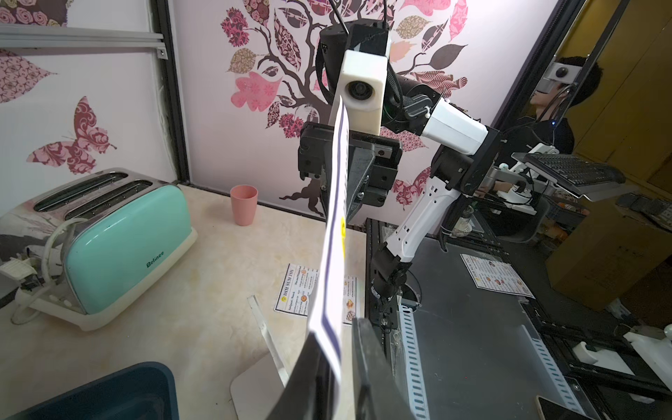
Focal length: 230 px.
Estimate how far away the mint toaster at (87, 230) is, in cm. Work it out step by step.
True size ≈ 25.6 cm
Endpoints: (69, 183), (119, 313)
Size in pixels = √((119 − 69)² + (313 − 183)²) = 139 px
Depth = focal length × true size ÷ size in pixels = 230 × 25.6 ÷ 139 = 42.4 cm
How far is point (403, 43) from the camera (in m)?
0.641
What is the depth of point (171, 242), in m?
0.560
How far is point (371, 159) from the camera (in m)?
0.204
